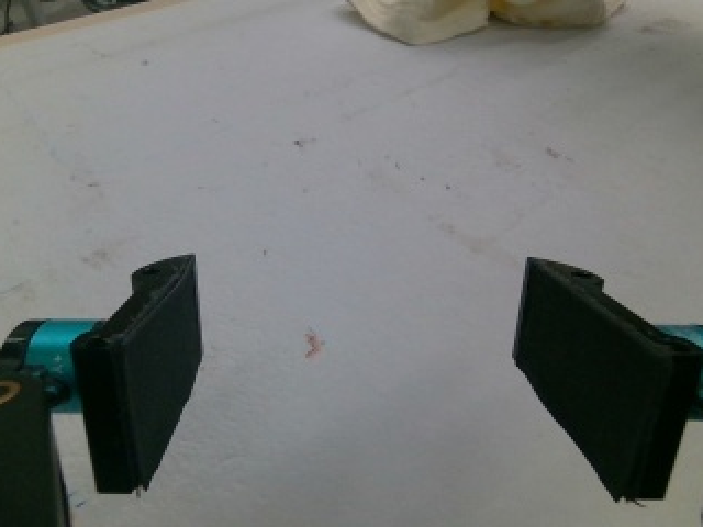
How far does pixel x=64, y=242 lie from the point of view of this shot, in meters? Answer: ~0.211 m
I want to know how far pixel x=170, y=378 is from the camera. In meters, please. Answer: ~0.083 m
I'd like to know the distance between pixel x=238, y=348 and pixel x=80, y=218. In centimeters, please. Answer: ~11.3 cm
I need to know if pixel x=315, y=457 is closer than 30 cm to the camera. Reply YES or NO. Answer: YES
